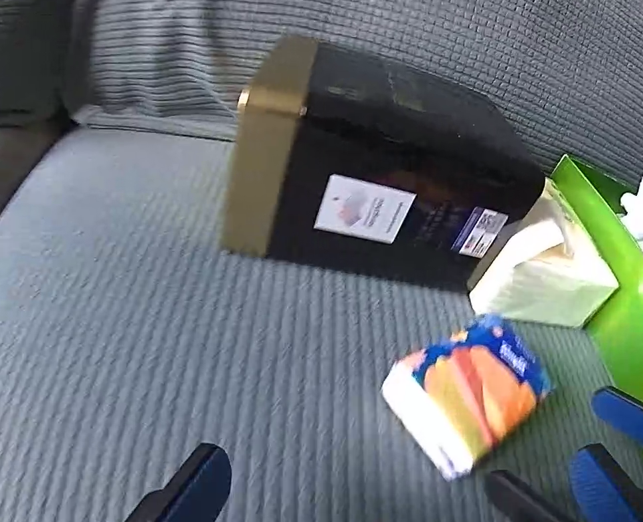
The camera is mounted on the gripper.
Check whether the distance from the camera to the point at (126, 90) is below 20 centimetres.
no
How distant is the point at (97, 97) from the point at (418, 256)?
Measured point to point, the point at (418, 256) and the point at (97, 97) are 25.0 centimetres apart.
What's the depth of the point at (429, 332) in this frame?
The point at (429, 332) lies at roughly 21.0 centimetres from the camera.
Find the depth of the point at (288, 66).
The point at (288, 66) has a depth from the camera of 19.2 centimetres.
